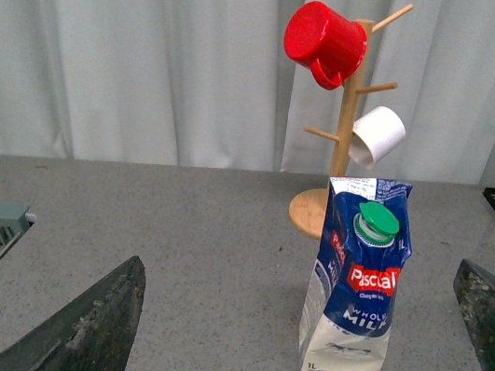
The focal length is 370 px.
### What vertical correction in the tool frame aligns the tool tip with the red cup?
Up by 1.7 centimeters

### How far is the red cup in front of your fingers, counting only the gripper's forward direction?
Approx. 34.7 centimeters

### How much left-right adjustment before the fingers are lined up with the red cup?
Right by 5.8 centimeters

